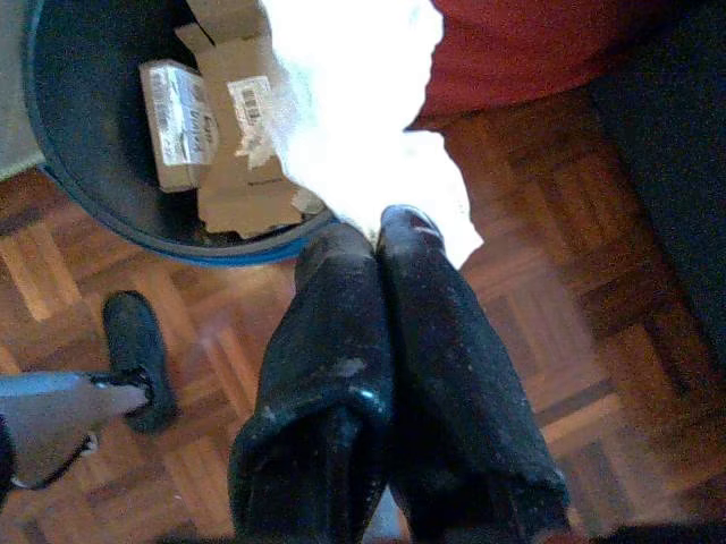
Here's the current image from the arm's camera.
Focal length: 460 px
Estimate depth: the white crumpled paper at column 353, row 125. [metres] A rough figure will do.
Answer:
0.11
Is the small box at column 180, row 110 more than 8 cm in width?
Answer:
No.
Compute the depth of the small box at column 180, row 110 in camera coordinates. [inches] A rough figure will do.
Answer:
18
